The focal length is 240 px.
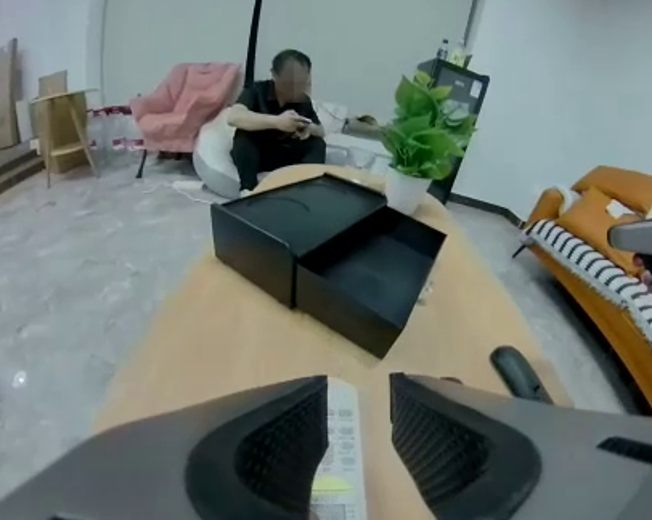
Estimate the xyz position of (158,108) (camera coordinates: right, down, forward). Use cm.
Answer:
(-131.9, -114.4, 154.2)

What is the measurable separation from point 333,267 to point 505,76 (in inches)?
92.87

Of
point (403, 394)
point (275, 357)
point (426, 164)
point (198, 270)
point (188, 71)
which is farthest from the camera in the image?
point (188, 71)

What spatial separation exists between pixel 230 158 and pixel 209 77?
952mm

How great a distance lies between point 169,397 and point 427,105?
60.3 centimetres

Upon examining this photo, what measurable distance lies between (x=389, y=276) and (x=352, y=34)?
220.8cm

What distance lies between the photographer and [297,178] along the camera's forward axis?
0.634 m

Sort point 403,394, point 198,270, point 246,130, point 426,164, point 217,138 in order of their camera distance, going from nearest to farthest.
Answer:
point 403,394, point 198,270, point 426,164, point 246,130, point 217,138

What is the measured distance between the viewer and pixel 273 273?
0.264 metres

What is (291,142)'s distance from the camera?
4.365 ft

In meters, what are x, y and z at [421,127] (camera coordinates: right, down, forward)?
(0.185, -0.269, 0.428)

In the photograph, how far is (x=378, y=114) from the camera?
1887mm

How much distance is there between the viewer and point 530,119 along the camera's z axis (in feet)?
5.036

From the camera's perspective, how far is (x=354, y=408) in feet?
0.635

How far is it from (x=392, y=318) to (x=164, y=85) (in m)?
2.453

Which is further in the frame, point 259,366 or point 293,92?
point 293,92

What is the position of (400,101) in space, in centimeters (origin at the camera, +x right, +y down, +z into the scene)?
(15.6, -35.3, 46.6)

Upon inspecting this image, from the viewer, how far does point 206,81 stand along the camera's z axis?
1.679 meters

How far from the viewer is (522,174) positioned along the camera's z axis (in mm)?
1829

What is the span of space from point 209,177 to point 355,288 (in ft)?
4.917

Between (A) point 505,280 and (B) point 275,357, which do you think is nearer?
(B) point 275,357

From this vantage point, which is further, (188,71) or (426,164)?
(188,71)

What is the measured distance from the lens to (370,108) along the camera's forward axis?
1.866 metres
